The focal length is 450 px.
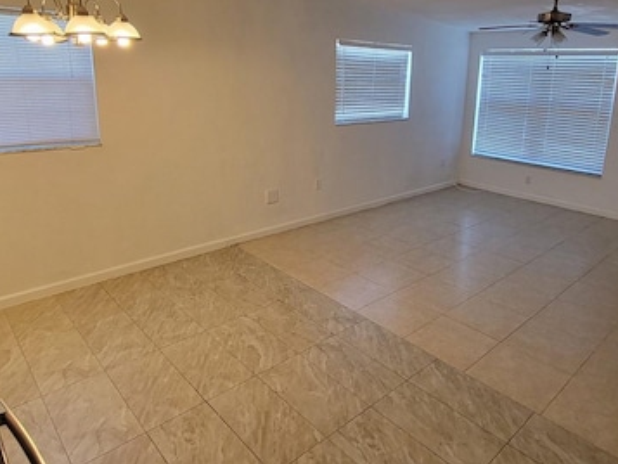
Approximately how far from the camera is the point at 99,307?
331 cm

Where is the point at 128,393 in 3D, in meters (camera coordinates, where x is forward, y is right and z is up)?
(2.51, -0.88, -0.78)

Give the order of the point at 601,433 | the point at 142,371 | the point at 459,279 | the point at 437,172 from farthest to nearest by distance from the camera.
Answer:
1. the point at 437,172
2. the point at 459,279
3. the point at 142,371
4. the point at 601,433

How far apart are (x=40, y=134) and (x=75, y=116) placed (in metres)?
0.24

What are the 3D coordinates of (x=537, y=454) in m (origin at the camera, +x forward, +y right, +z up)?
(2.00, 1.01, -0.94)

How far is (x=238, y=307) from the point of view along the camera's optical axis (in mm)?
3244

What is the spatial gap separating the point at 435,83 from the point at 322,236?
2.66 meters

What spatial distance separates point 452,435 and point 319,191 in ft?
9.85

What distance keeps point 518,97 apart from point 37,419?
5658 millimetres

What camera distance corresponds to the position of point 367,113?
16.2ft

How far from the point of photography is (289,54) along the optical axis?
4003 mm

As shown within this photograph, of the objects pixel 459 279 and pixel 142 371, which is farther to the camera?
pixel 459 279

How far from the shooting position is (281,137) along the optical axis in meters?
4.25

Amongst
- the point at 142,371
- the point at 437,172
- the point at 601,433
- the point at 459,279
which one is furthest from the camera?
the point at 437,172

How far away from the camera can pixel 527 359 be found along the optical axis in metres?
2.60

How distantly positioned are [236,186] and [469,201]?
306cm

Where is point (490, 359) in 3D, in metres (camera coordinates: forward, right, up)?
(2.61, 1.07, -0.71)

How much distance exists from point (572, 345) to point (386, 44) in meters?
3.53

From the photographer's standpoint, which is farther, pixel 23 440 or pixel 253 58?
pixel 253 58

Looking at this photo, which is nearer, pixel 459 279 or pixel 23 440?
pixel 23 440

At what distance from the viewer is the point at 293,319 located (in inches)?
121

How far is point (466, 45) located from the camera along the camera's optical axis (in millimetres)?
5646

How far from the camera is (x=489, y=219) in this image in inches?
192
